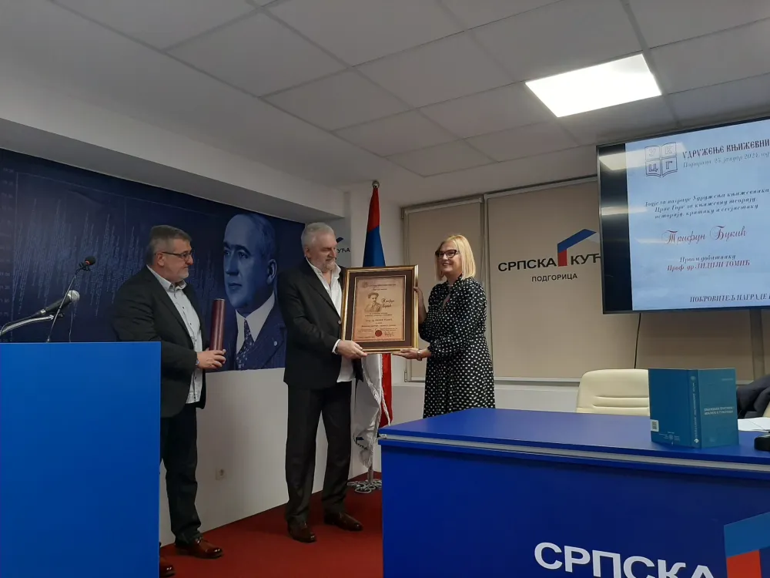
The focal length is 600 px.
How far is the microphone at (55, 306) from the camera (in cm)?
218.0
